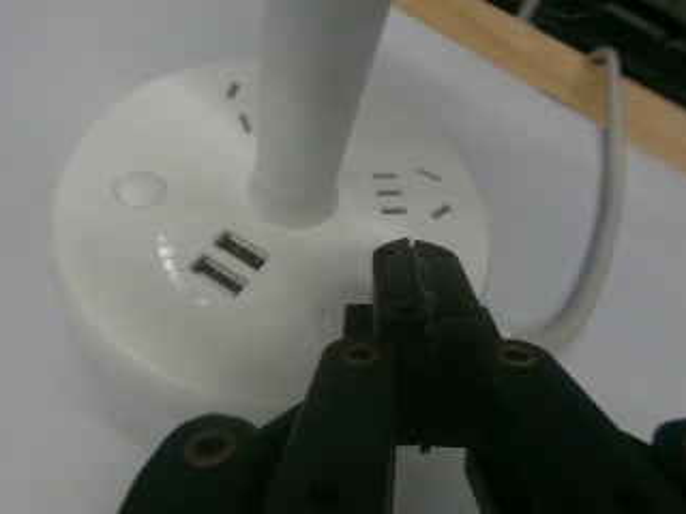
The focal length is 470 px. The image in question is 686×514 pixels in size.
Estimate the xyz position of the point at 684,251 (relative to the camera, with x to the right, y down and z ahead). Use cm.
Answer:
(14.8, -0.2, 19.3)

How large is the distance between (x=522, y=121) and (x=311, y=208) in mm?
144

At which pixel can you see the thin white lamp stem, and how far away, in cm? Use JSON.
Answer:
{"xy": [318, 97], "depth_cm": 9.1}

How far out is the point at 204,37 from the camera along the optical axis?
198 mm

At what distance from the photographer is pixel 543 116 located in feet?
0.728

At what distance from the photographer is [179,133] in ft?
0.428

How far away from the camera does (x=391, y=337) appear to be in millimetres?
76

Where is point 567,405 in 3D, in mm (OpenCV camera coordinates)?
(29, 19, 59)

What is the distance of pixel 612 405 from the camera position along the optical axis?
147 millimetres

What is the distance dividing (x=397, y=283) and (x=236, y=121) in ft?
0.258

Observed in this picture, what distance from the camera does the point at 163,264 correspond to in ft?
0.361

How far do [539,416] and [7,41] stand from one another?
21.3 centimetres

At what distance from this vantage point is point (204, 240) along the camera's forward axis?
0.115 m

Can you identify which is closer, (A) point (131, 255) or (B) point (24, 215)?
(A) point (131, 255)

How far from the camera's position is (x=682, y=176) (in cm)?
22.2

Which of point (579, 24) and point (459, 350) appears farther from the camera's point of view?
point (579, 24)

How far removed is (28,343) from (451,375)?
0.110 metres

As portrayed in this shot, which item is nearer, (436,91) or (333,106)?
(333,106)
